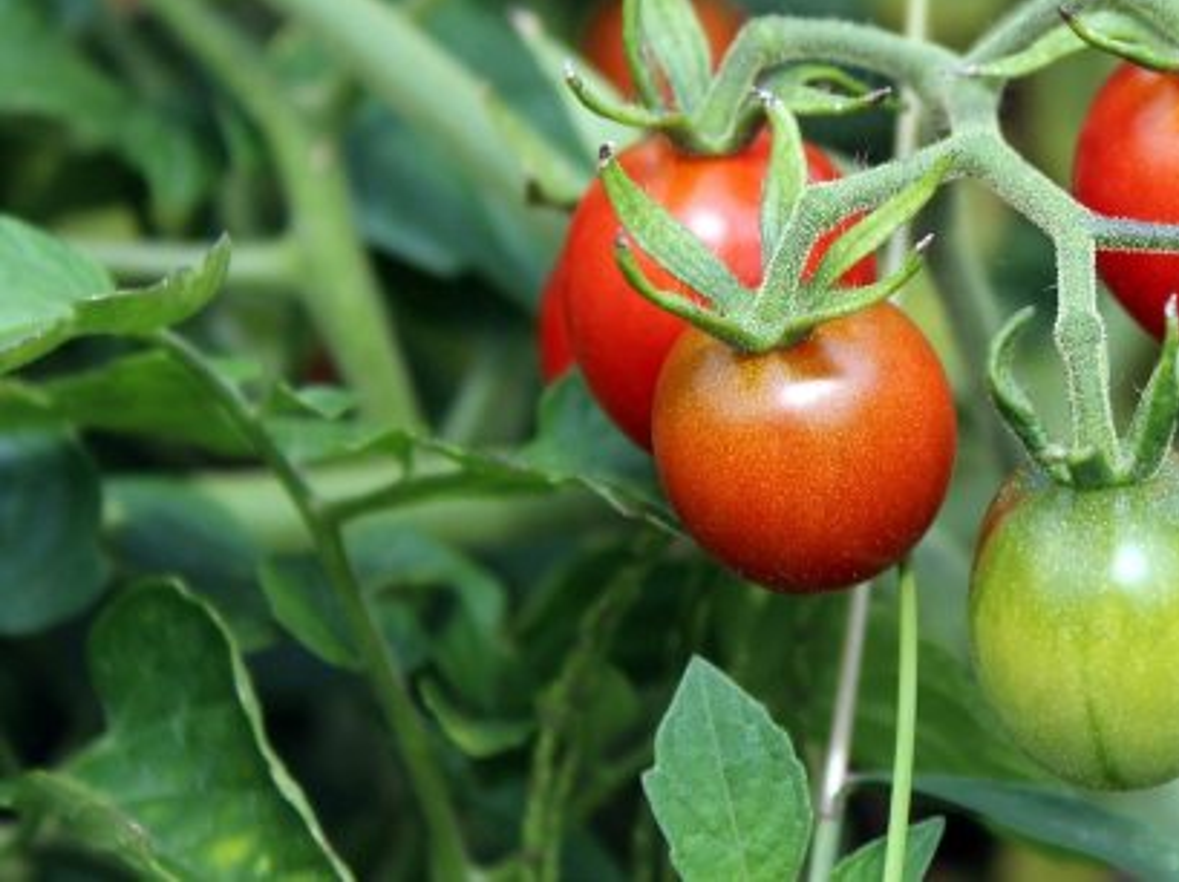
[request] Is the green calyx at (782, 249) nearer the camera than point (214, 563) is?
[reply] Yes
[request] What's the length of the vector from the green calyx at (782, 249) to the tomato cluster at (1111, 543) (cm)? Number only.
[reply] 3.4
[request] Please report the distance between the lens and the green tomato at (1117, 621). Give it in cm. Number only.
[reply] 30.8
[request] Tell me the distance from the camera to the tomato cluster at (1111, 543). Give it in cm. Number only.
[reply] 30.8
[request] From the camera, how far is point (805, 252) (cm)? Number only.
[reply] 31.6
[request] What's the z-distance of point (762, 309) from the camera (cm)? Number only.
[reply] 31.6
